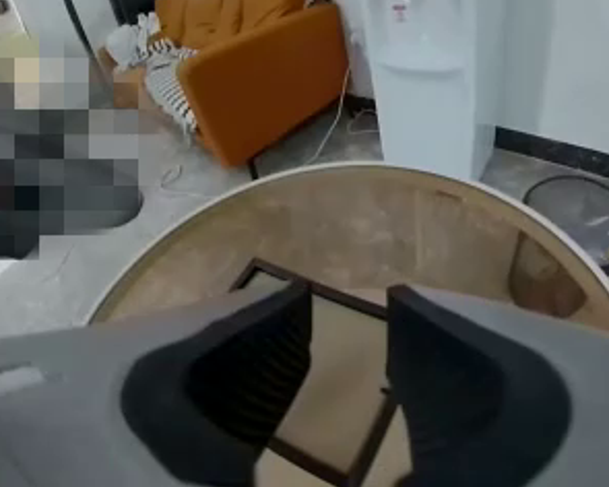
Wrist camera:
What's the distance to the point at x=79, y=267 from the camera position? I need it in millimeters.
1287 millimeters
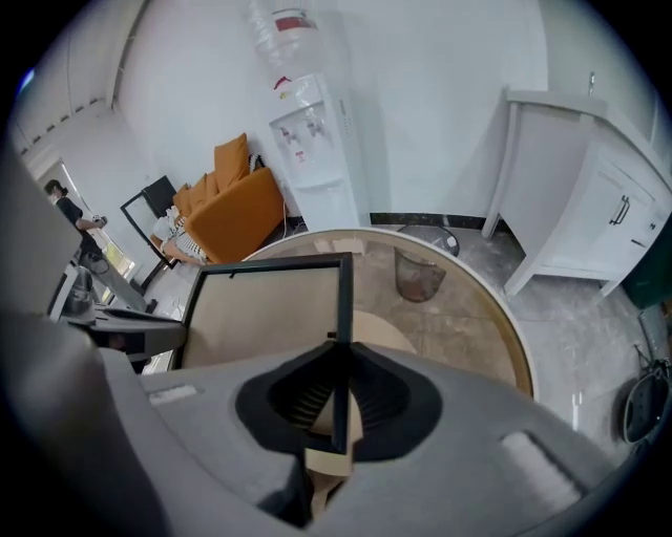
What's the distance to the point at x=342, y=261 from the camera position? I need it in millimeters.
131 millimeters
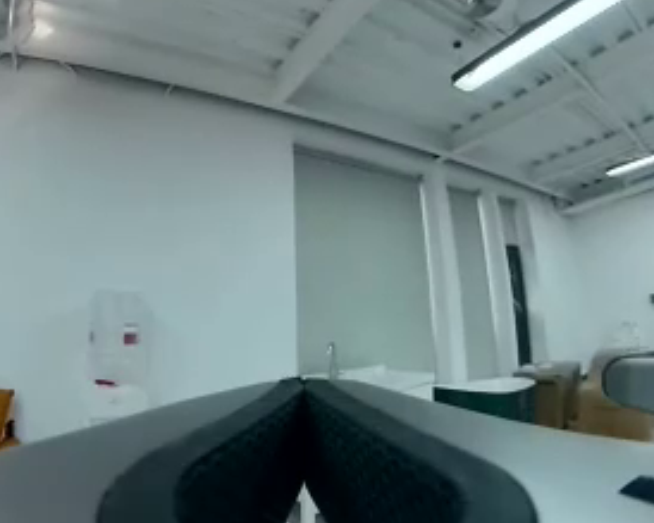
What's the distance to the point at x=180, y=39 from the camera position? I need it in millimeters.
1929 millimeters
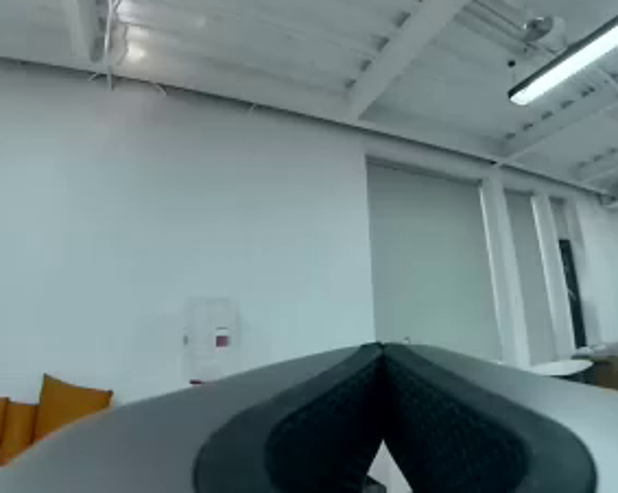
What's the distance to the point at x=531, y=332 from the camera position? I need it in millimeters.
3249 millimeters
